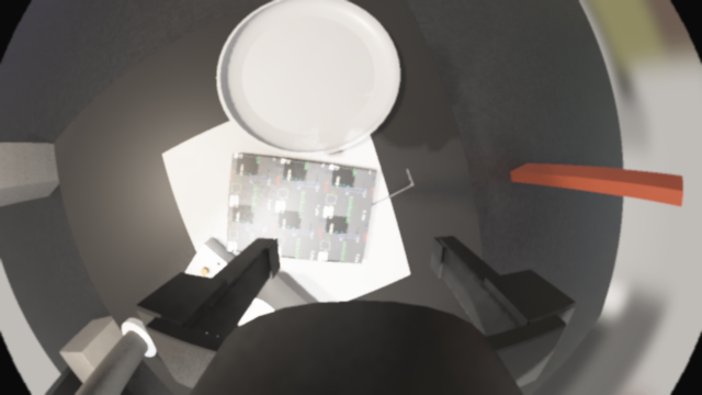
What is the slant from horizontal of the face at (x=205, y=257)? 0 degrees
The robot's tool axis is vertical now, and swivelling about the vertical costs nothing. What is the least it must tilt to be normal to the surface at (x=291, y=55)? 0 degrees
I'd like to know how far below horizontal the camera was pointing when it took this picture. 77 degrees
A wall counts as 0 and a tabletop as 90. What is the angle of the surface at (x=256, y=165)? 90 degrees
